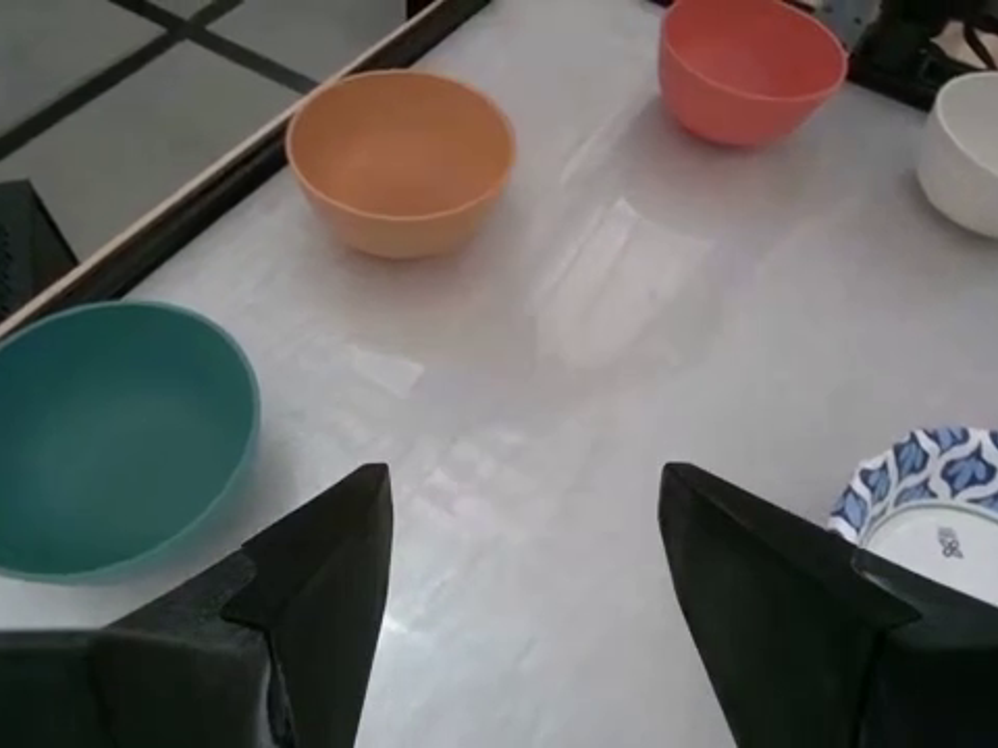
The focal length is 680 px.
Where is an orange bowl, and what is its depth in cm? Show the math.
Position in the image: (400, 138)
Edge pixels: (292, 164), (512, 164)
Apparent size = 512 − 292 = 220 px
Actual size ≈ 14.9 cm
Distance from the camera = focal length × actual size ÷ apparent size = 680 × 14.9 ÷ 220 = 46.1 cm
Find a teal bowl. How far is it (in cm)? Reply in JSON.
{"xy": [94, 433], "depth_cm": 37.6}
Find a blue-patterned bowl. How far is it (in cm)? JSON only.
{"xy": [978, 476], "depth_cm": 39.1}
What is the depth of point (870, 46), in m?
0.64
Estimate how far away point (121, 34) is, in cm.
205.9
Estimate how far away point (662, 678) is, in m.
0.35
